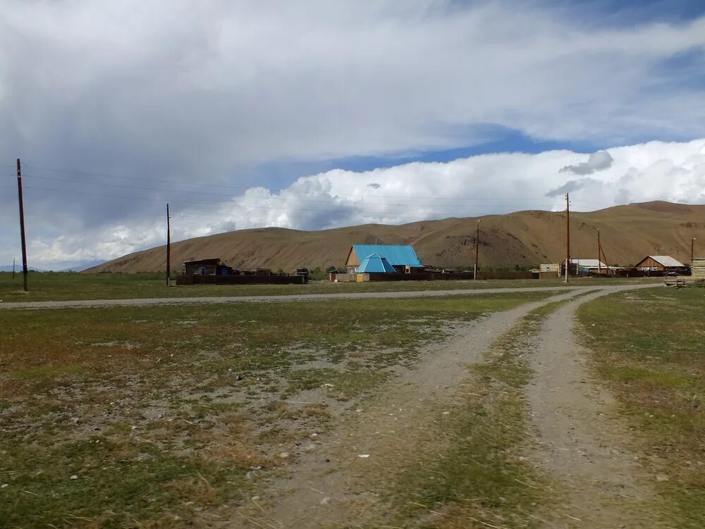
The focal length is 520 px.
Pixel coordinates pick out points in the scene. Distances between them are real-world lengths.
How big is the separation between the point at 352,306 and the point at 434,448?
2390cm

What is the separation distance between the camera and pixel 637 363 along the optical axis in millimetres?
12898

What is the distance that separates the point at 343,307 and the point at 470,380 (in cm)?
1889

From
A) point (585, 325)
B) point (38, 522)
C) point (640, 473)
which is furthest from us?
point (585, 325)

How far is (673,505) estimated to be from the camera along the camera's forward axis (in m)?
5.08

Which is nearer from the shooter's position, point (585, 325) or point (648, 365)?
point (648, 365)

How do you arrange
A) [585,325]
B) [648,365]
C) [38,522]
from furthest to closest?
1. [585,325]
2. [648,365]
3. [38,522]

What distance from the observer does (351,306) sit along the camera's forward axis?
1203 inches

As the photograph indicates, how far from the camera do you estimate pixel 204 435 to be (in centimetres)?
713

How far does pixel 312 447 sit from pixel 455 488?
2044 millimetres

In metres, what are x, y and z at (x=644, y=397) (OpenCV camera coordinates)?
(5.29, 2.42, 9.48)

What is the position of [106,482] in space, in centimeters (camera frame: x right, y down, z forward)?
(-259, 230, 550)

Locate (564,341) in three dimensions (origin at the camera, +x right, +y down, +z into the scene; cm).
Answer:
(674, 247, 1664)

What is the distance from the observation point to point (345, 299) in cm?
3750

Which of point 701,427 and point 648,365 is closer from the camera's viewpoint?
point 701,427

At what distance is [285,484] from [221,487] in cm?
65

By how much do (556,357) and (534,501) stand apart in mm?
9418

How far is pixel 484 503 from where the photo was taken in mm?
5066

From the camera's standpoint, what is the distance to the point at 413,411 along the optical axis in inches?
333

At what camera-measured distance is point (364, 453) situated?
646cm

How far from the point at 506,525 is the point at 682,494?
211cm

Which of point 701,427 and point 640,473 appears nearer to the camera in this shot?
point 640,473

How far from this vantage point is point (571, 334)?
18516 mm
